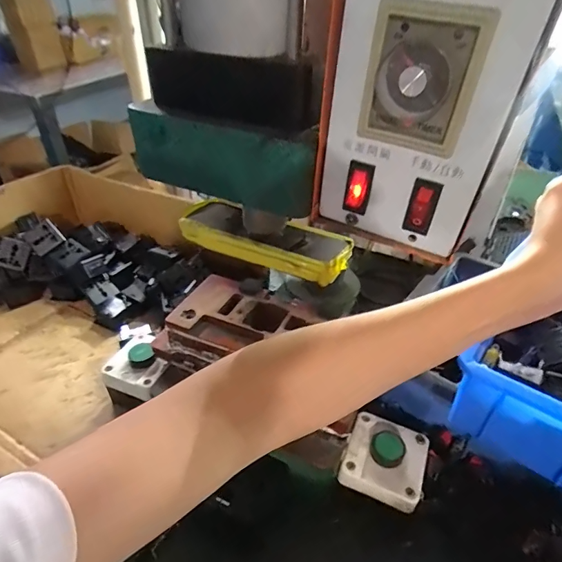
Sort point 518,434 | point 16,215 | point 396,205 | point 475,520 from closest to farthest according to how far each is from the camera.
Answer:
1. point 396,205
2. point 518,434
3. point 475,520
4. point 16,215

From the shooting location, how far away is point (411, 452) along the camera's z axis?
1.192ft

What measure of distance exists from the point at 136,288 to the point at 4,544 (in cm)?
44.6

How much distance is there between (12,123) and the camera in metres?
1.447

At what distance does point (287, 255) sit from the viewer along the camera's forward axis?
0.326 metres

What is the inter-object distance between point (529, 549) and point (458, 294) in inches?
9.44

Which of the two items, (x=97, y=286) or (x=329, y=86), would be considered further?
(x=97, y=286)

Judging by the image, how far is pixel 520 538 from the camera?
1.124ft

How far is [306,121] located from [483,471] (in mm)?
357

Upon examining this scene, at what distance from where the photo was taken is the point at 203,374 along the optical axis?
0.248 meters

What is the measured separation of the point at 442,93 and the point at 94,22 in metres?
1.814

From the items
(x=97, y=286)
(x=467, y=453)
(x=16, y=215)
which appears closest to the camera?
(x=467, y=453)

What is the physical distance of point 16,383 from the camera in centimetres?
45.9

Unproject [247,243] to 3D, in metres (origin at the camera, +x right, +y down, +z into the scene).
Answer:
(-0.028, -0.031, 0.338)

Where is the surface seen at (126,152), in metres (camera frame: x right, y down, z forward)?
(-0.784, -0.651, 2.070)

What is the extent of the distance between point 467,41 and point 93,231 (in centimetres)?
56.4

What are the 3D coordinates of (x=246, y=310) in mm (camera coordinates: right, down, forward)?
(-36, 30, 424)

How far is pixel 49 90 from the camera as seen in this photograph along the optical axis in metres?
1.284

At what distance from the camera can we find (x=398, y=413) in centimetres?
42.9

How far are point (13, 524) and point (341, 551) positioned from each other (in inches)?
11.06

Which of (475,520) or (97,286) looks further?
(97,286)

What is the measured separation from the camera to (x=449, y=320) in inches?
10.28

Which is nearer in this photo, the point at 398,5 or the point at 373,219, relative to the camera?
the point at 398,5
